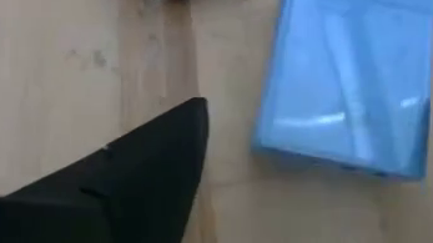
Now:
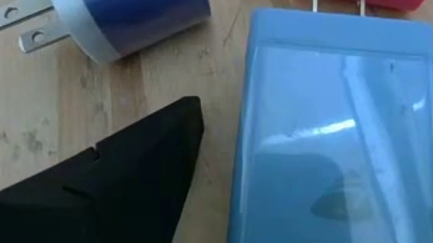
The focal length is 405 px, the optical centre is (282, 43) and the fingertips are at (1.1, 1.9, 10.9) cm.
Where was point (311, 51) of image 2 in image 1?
out of view
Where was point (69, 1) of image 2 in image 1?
out of view
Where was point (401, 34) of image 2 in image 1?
out of view
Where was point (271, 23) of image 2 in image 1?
out of view
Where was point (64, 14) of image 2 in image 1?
out of view
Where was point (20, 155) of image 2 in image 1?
[88, 68]
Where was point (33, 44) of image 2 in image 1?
out of view
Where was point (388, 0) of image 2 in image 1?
out of view
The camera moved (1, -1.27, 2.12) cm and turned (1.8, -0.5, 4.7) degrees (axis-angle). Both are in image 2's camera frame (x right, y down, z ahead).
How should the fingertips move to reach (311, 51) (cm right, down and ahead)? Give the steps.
Same point in image 1: out of view, so can't triangulate
Estimated depth: about 9.1 cm
Right of the camera = (x - centre x) * depth / focal length = (311 - 282) * 9.1 / 405 = 0.7 cm
Down from the camera = (y - centre y) * depth / focal length = (51 - 43) * 9.1 / 405 = 0.2 cm
From the fingertips = (right, down, depth) - fingertips = (0.7, 0.2, 9.1) - (1.1, 1.9, 10.9) = (-0.4, -1.7, -1.8) cm
Is that point where the fingertips would close? no
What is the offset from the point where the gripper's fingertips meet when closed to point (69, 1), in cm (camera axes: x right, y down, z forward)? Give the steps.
Same point in image 1: out of view, so can't triangulate
Estimated depth: about 9.2 cm
Right of the camera = (x - centre x) * depth / focal length = (69 - 282) * 9.2 / 405 = -4.8 cm
Down from the camera = (y - centre y) * depth / focal length = (1 - 43) * 9.2 / 405 = -1.0 cm
From the fingertips = (right, down, depth) - fingertips = (-4.8, -1.0, 9.2) - (1.1, 1.9, 10.9) = (-5.9, -2.9, -1.7) cm
Is that point where the fingertips would close? no
